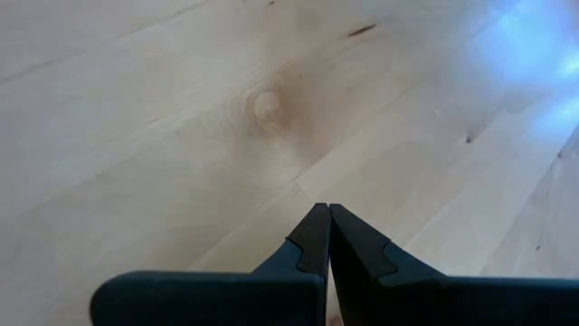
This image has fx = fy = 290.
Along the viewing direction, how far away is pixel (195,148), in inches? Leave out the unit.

4.8

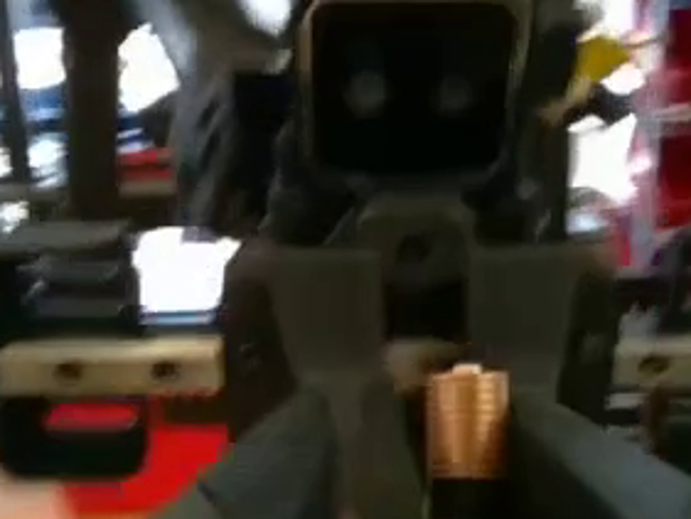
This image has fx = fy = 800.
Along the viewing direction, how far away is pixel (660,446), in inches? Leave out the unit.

7.3

